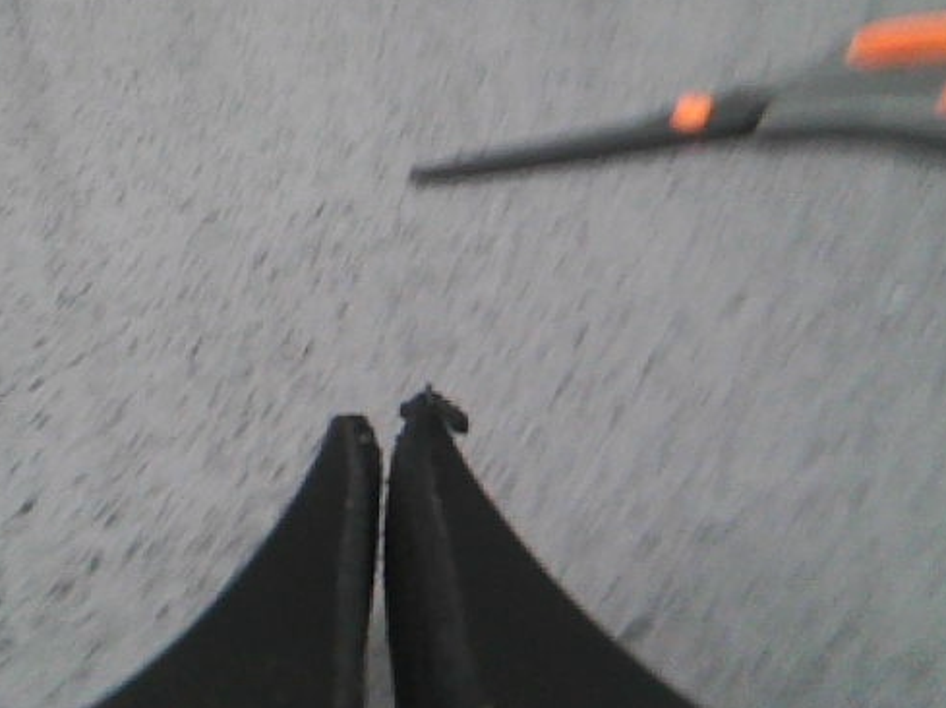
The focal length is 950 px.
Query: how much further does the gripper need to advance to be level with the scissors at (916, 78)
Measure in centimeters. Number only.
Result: 18.3
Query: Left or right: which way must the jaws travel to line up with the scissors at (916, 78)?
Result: right
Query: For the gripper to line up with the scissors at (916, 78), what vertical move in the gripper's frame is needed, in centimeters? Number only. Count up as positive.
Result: +0.9
